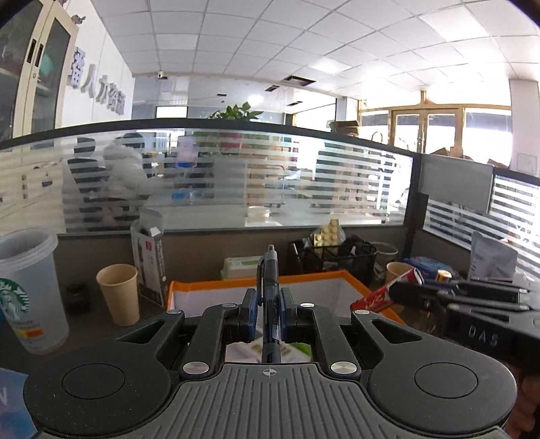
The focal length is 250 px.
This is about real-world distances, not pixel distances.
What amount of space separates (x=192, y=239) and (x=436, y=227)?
0.636m

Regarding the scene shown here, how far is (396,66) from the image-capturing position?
2.796m

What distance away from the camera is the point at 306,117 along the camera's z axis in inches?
205.70

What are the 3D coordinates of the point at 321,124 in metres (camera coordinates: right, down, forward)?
(1.143, -2.465, 5.258)

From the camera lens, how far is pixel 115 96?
2775mm

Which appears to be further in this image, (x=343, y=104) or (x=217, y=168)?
(x=343, y=104)

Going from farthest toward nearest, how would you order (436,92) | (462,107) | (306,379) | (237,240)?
1. (436,92)
2. (462,107)
3. (237,240)
4. (306,379)

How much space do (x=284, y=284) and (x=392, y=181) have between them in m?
0.446

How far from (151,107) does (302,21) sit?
3.312 metres

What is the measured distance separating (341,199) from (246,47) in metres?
3.477

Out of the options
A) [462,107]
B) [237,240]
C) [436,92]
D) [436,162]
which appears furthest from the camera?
[436,92]

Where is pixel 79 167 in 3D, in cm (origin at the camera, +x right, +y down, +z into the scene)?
(-37.1, -12.7, 37.2)

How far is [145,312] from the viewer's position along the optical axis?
41.8 cm

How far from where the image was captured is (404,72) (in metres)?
2.921

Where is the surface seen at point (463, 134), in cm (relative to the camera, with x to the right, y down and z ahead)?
(305.8, -155.5, 289.6)

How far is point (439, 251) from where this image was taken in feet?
1.934

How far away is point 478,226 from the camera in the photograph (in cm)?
46.7

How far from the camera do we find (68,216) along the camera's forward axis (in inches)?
15.35

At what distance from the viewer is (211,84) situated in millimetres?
4271

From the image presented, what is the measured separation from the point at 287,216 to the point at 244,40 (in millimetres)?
3309

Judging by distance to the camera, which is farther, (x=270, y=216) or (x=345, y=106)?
(x=345, y=106)

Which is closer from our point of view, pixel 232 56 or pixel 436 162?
pixel 436 162

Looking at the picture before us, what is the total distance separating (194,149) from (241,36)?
10.380 ft
